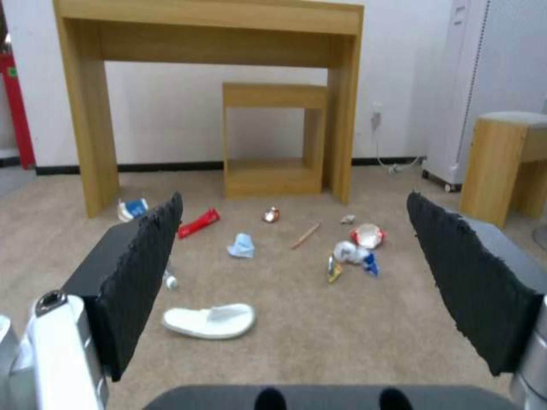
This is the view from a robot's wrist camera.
In camera coordinates, the red wrapper @ (198, 222) has a depth of 126 centimetres.
The segment joining the red wrapper @ (198, 222) and the surface at (46, 254) has a length of 59 centimetres.
Seen from the camera, the surface at (462, 23) lies at a depth of 162 centimetres.
